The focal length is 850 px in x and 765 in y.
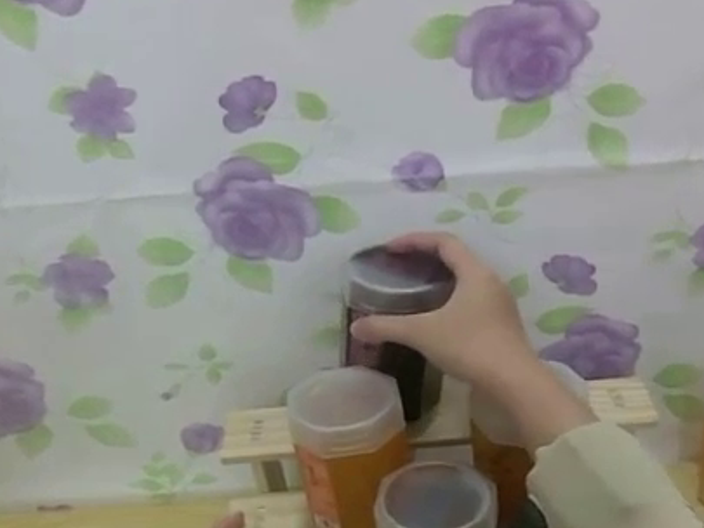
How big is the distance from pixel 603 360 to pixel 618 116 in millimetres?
211

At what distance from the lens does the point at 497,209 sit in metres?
0.592

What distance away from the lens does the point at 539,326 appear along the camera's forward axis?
0.637m

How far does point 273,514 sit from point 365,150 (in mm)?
280

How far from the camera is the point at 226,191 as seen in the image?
0.590 metres

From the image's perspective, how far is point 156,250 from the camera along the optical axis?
60.5cm

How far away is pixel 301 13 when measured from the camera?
1.760ft

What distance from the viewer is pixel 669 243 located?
0.598m

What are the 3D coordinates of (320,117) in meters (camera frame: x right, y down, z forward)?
(-0.019, -0.104, 0.565)

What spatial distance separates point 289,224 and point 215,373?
6.03 inches

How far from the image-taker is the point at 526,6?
537 millimetres

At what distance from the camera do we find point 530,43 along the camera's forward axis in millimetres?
547

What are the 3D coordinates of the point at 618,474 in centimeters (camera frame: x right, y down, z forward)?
(11.9, 10.4, 36.7)

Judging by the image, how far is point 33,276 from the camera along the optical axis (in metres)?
0.613

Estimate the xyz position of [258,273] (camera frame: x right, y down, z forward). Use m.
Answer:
(-0.066, 0.008, 0.617)
